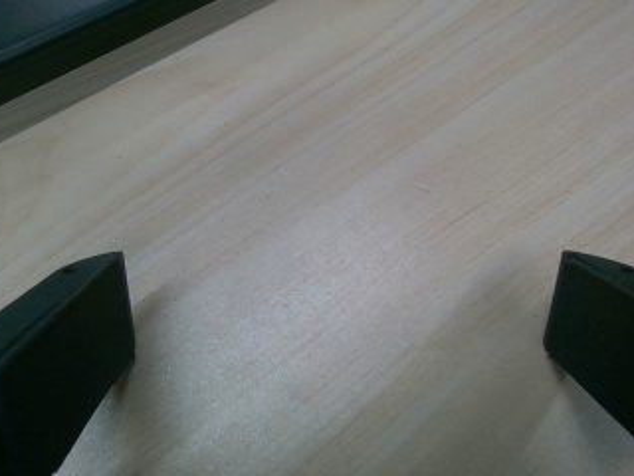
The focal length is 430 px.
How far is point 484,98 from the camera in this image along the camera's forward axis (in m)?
0.172

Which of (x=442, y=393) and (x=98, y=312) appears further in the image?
(x=442, y=393)

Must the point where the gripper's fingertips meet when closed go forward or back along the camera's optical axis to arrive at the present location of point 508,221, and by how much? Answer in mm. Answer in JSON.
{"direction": "forward", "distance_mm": 30}

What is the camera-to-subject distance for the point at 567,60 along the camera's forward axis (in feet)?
0.585

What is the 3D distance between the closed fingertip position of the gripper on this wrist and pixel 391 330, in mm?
31

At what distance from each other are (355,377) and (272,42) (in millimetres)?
139

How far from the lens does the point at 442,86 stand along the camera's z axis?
0.568ft

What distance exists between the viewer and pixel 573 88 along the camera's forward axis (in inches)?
6.81

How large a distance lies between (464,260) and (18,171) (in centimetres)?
15.8

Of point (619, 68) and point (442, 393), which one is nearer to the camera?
point (442, 393)

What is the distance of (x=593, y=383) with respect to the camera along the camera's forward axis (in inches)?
3.41

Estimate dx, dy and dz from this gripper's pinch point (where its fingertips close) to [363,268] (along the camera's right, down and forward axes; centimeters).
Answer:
(1.1, 0.2, 2.4)

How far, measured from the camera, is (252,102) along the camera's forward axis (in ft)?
0.537

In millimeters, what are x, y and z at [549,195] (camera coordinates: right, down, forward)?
(80, -15, 151)

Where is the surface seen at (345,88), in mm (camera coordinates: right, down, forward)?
(11, -58, 167)

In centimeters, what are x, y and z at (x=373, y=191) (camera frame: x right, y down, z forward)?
(1.9, -1.6, 15.1)

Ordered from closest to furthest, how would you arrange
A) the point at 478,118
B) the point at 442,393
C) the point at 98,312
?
the point at 98,312 → the point at 442,393 → the point at 478,118

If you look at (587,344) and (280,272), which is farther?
(280,272)

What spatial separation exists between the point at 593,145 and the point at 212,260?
143mm

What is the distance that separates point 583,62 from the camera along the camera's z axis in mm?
177

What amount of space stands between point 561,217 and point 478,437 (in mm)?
78

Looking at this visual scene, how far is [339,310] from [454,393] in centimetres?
3.9

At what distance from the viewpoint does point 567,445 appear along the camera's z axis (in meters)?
0.117

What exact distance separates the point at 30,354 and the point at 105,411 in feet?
0.120

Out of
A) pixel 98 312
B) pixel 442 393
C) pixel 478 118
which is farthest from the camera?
pixel 478 118

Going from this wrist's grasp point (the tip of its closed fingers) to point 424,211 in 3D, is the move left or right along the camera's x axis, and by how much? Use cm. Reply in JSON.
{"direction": "right", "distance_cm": 3.3}

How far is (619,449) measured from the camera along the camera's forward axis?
0.314 ft
